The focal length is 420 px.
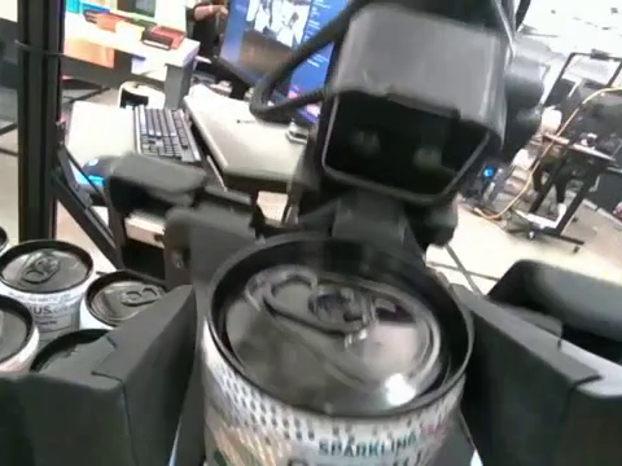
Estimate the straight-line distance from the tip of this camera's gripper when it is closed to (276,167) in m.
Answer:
0.93

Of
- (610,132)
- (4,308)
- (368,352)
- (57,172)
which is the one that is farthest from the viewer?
(610,132)

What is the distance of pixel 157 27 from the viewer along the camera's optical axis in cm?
213.7

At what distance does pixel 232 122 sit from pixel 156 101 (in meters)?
0.50

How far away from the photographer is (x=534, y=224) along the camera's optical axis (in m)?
4.87

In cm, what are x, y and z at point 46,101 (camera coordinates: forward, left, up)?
(43.2, 28.6, 14.2)

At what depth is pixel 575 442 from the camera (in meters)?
0.06

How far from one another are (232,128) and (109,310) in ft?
3.38

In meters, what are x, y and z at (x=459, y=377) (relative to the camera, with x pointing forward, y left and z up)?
(0.082, -0.028, -0.028)

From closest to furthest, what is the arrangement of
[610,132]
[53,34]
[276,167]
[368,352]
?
[368,352] < [53,34] < [276,167] < [610,132]

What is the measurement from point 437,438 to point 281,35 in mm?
1158

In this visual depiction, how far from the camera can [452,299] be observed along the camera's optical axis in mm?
96

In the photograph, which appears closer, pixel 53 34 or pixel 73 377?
pixel 73 377

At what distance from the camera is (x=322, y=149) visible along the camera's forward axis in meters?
0.15

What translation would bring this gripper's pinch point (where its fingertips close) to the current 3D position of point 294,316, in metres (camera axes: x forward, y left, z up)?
(-0.019, 0.006, 0.001)

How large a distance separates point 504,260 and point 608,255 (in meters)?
1.95

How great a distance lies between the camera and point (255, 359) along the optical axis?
82mm

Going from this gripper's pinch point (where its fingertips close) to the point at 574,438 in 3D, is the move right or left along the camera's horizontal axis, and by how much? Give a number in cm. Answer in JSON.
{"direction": "right", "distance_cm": 3.6}

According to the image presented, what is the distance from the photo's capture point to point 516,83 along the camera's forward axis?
144 mm

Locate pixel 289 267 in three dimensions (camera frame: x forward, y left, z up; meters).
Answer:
(0.104, 0.005, -0.009)

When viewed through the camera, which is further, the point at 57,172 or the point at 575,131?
the point at 575,131

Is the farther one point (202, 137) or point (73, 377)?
point (202, 137)

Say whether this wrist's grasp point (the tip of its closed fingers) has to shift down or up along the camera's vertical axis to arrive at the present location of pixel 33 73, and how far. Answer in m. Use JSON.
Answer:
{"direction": "up", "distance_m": 0.187}

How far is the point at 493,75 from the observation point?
0.439 ft

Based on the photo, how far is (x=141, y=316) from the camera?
0.08 metres
